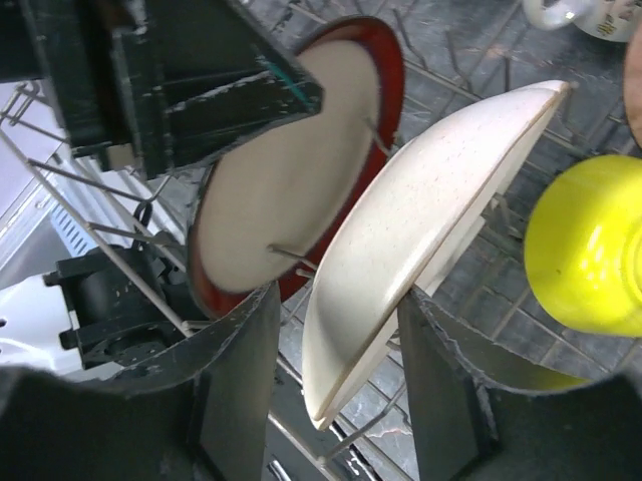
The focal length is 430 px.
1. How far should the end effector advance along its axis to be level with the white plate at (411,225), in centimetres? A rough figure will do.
1 centimeter
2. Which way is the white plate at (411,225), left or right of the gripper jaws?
right
